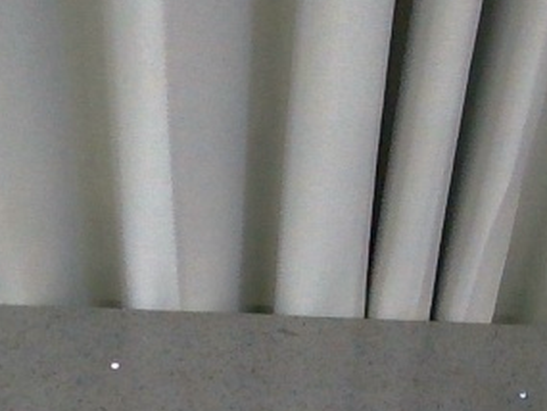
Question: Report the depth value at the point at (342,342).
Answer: 62.4 cm

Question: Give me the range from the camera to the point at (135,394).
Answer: 54.5 cm

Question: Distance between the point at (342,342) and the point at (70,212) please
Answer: 25.2 cm

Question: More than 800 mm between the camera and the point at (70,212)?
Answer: No

